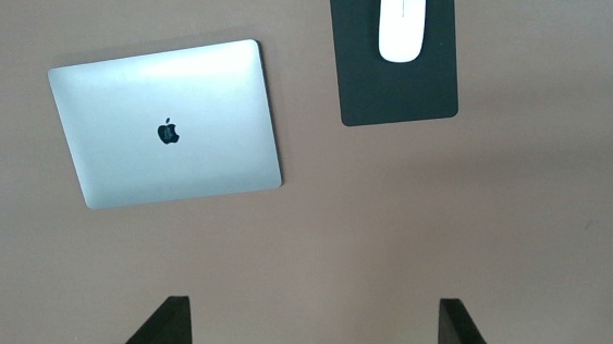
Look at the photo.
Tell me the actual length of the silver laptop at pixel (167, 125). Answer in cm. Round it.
30 centimeters

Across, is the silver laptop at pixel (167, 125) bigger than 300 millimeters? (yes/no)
no

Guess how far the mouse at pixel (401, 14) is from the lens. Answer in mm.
536 millimeters

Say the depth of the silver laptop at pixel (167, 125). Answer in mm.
602 millimeters

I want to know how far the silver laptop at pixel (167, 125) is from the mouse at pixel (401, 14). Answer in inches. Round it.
14 inches

